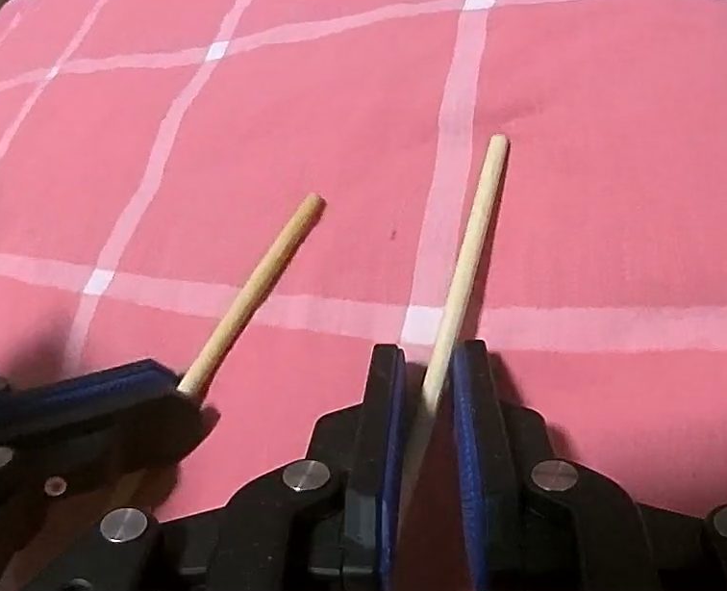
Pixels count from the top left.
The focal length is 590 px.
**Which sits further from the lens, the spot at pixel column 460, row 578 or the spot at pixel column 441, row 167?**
the spot at pixel column 441, row 167

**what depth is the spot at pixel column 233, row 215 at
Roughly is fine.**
7 inches

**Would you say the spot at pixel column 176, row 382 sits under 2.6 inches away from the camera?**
no

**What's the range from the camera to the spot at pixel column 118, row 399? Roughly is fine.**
5 inches

